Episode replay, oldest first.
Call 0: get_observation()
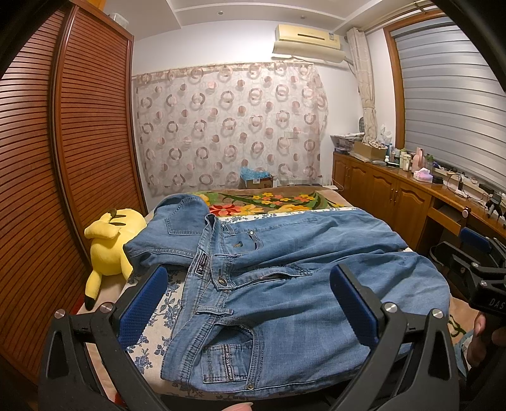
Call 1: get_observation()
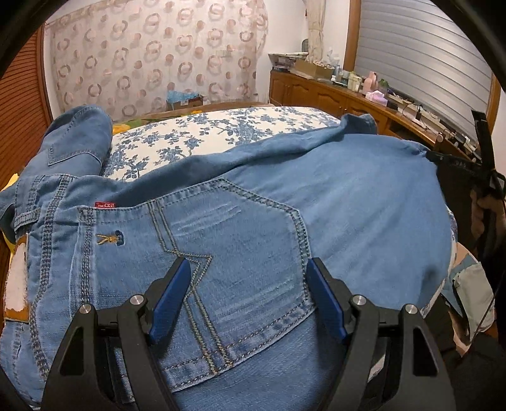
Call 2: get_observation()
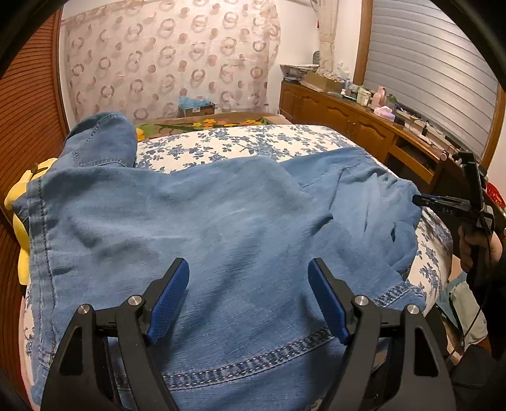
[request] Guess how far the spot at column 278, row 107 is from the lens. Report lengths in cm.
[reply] 208.8cm
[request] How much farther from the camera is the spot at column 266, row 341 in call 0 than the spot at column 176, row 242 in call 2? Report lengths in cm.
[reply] 6.0cm
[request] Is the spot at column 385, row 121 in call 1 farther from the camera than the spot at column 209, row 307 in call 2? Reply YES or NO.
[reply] YES
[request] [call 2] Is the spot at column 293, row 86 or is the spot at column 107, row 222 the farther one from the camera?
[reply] The spot at column 293, row 86
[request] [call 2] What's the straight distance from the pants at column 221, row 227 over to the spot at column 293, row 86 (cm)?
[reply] 215.6cm
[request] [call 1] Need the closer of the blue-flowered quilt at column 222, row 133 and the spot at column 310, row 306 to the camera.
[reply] The spot at column 310, row 306
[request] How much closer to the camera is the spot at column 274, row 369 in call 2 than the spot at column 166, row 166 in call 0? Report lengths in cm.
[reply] 199.6cm
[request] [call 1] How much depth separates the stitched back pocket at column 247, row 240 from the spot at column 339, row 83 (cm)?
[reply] 122.1cm
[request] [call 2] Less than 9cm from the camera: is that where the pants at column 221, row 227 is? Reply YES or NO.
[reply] NO
